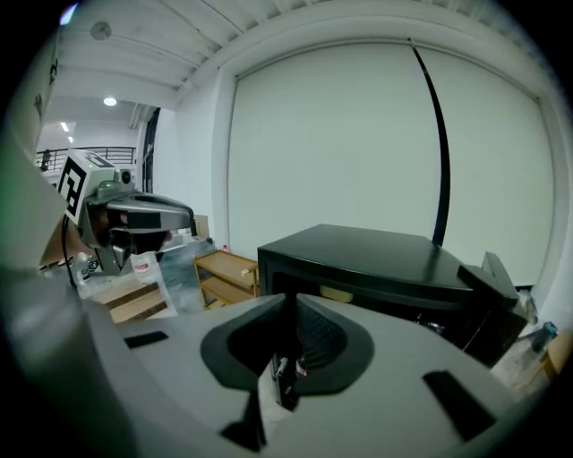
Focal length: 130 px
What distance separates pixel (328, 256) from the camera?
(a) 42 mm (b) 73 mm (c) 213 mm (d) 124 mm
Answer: c
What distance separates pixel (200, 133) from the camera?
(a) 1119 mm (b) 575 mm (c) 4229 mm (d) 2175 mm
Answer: a
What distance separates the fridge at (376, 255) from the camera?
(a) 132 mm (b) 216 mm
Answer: b
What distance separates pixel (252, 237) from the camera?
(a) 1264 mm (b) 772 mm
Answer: a
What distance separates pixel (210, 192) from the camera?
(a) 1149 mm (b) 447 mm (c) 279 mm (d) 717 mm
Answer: a
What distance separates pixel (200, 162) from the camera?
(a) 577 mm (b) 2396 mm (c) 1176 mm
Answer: c
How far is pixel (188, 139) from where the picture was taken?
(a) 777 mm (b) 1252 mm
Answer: b
